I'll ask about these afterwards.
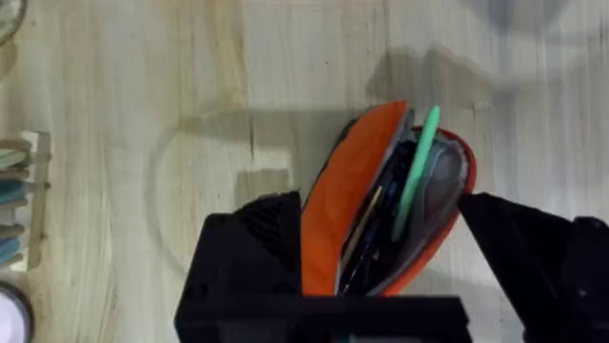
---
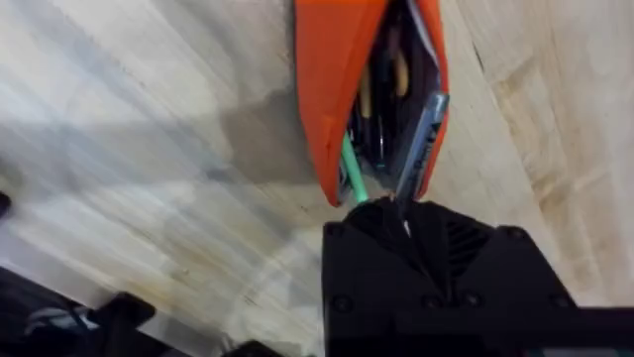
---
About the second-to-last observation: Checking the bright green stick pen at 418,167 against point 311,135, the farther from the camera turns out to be point 311,135.
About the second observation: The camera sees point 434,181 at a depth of 38.0 centimeters.
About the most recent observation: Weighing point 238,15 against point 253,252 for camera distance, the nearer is point 238,15.
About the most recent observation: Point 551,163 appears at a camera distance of 40.2 centimeters.
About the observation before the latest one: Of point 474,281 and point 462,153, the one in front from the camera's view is point 462,153.
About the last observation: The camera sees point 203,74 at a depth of 27.5 centimeters.
